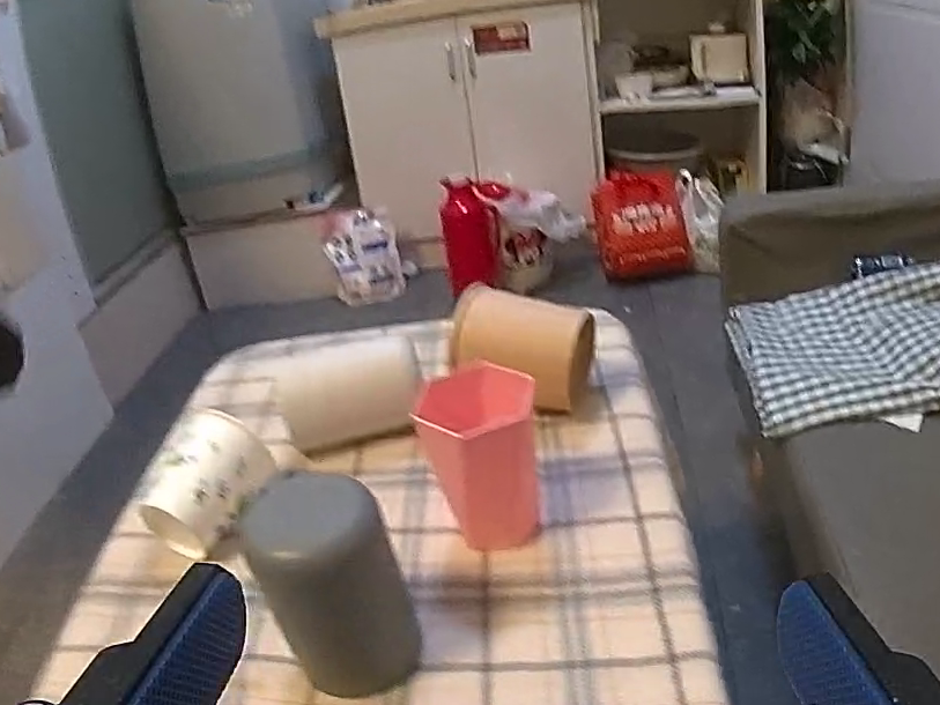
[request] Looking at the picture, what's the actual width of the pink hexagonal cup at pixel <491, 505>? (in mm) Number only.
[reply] 58
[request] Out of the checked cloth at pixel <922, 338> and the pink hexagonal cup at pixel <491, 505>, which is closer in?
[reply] pink hexagonal cup
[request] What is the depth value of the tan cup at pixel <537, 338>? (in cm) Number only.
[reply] 49.4
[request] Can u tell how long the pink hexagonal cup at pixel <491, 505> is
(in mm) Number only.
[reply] 110
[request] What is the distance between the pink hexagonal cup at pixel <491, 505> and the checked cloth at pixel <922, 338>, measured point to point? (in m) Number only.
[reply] 0.707
